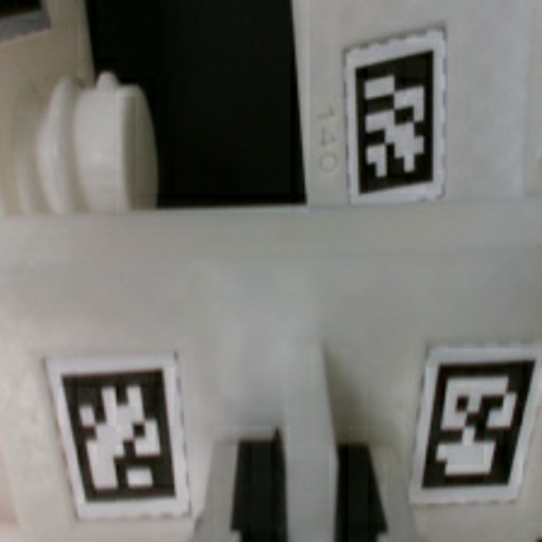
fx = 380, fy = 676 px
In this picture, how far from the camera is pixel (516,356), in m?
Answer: That's 0.071 metres.
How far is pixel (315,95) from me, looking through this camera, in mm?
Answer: The depth is 103 millimetres.
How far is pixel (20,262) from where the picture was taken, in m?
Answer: It's 0.064 metres away.
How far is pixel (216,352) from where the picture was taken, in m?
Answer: I'd say 0.069 metres.
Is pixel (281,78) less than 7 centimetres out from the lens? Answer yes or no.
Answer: No
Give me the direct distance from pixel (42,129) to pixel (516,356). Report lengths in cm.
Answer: approx 10.0 centimetres
